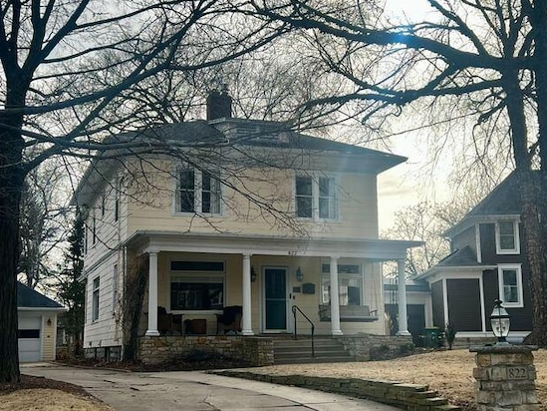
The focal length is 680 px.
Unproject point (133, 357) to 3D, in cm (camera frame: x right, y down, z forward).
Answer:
(-382, 413, 1848)

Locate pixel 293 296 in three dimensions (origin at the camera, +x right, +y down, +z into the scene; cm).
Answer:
(61, 281, 2094)

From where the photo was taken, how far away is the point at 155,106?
32.8 feet

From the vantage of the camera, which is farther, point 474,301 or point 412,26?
point 474,301

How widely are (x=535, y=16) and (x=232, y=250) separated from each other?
9.55 m

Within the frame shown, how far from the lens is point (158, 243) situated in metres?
17.9

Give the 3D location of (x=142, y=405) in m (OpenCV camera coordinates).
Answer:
(-1.74, 2.66, 9.05)

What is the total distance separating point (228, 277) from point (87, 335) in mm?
8237

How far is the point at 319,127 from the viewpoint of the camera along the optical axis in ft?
33.9

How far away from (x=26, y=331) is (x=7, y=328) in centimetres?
2351

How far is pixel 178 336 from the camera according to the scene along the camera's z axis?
17.7 metres

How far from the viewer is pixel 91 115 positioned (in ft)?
31.9

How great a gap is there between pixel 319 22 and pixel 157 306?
983cm

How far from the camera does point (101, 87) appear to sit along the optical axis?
9.93m

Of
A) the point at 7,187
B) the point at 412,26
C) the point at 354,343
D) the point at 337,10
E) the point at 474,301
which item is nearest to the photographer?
the point at 7,187

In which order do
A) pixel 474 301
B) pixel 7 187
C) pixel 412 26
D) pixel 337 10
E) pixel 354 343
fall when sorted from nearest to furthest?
1. pixel 7 187
2. pixel 337 10
3. pixel 412 26
4. pixel 354 343
5. pixel 474 301

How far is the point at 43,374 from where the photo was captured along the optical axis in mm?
15866

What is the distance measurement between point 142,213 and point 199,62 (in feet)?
34.0

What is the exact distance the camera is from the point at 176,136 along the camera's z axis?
1171 centimetres

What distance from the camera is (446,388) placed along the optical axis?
371 inches

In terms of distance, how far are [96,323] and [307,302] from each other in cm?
785

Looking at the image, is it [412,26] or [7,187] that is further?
[412,26]

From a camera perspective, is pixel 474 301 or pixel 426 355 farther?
pixel 474 301
